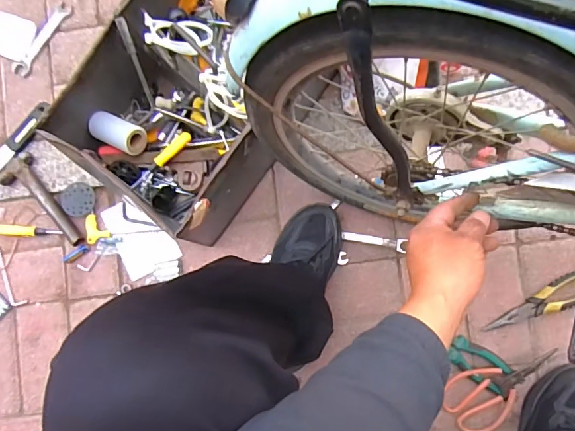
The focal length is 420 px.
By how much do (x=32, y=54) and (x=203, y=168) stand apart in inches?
15.00

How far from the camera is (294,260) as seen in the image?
66.8cm

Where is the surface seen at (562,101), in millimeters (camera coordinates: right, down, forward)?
(229, -93, 354)

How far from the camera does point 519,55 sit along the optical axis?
0.315 metres

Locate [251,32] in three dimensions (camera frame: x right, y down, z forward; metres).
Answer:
(-0.030, -0.156, 0.388)

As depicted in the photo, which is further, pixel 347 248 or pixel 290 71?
pixel 347 248

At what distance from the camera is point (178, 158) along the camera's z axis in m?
0.744

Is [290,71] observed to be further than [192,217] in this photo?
No

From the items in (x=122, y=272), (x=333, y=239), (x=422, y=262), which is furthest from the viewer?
(x=122, y=272)

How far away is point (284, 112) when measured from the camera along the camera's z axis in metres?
0.519

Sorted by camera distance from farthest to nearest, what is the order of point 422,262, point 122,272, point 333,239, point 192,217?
1. point 122,272
2. point 333,239
3. point 192,217
4. point 422,262

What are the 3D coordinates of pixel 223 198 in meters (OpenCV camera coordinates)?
(-0.095, -0.022, 0.648)

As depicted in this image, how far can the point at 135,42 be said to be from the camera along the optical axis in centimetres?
67.9

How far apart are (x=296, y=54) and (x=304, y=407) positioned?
30.1 centimetres

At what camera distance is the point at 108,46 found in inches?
25.86

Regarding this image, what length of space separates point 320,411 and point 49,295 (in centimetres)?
67.6

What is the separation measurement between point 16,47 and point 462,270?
850 millimetres

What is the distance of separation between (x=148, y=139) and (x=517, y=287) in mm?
683

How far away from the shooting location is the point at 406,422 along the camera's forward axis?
28.8 cm

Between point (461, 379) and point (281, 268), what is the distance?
38.8 cm

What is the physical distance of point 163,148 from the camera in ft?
2.459

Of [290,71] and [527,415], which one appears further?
[527,415]

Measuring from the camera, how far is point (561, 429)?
0.574m
